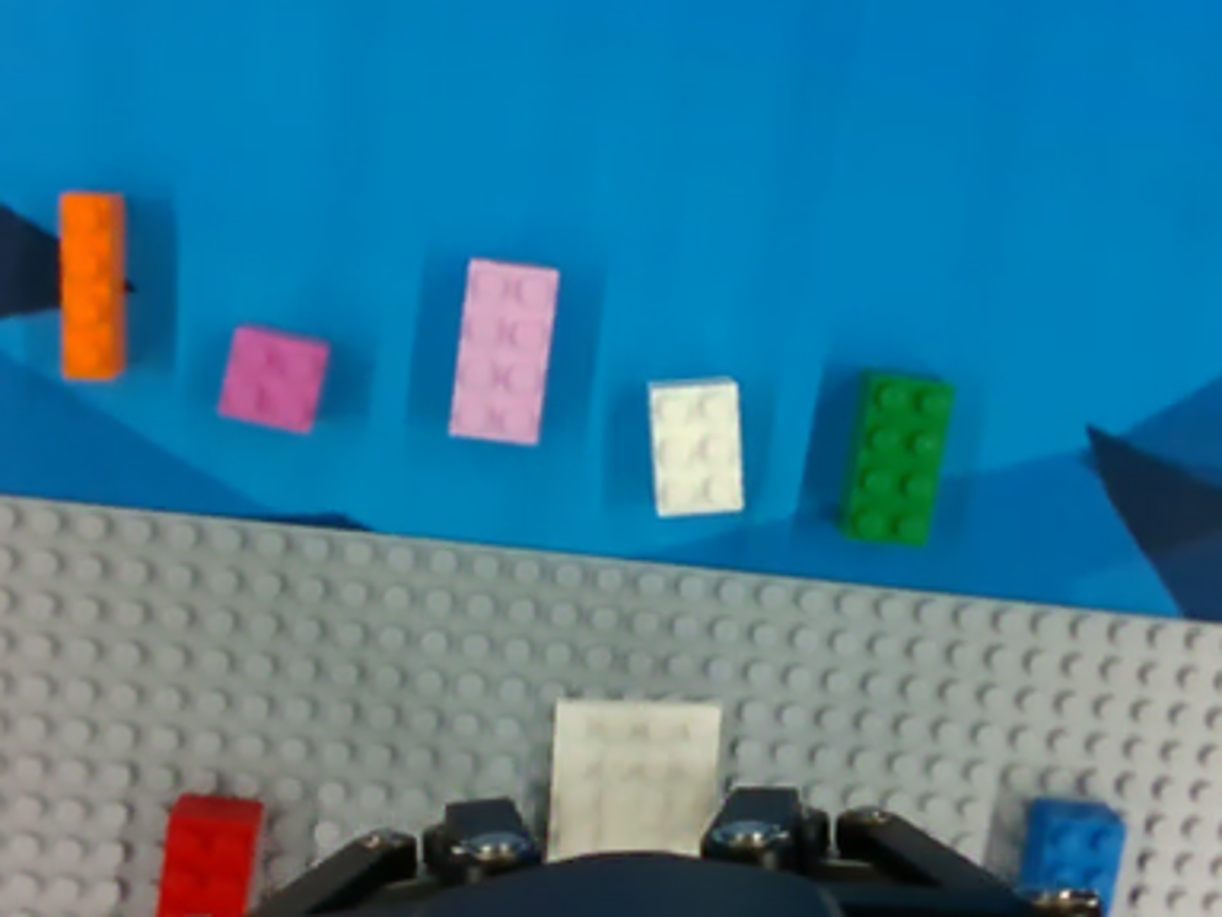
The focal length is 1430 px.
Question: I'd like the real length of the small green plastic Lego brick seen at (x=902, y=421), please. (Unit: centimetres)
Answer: 3.1 centimetres

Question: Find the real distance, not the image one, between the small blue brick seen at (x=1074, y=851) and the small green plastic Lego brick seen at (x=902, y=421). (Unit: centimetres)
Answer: 9.3 centimetres

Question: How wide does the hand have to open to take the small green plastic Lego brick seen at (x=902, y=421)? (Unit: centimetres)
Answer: 1.6 centimetres

